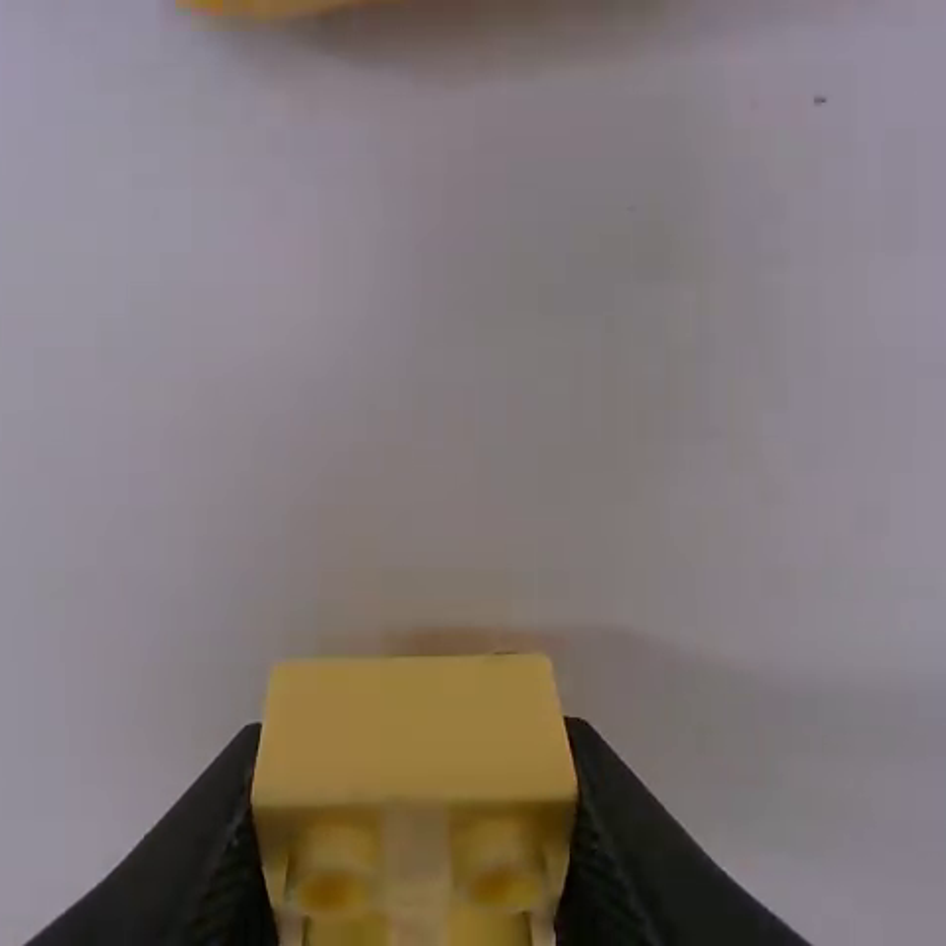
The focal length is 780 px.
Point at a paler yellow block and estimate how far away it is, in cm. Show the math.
Location: (414, 797)
Edges: (253, 800), (574, 800)
Size in the image = 574 - 253 = 321 px
True size ≈ 3.2 cm
Distance from the camera = focal length × true size / size in the image = 780 × 3.2 / 321 = 7.8 cm
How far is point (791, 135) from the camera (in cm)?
7.6
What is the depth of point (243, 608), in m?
0.102
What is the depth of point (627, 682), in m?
0.101
